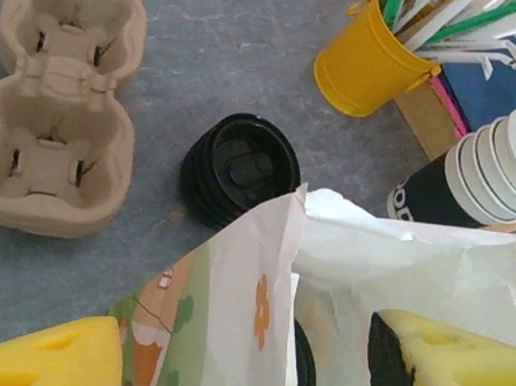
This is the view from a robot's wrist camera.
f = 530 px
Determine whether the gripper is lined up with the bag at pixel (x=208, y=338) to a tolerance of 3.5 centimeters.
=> no
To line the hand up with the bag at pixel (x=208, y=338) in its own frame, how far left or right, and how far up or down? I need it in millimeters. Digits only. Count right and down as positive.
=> -13, 84
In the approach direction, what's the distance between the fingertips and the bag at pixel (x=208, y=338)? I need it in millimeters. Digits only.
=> 81
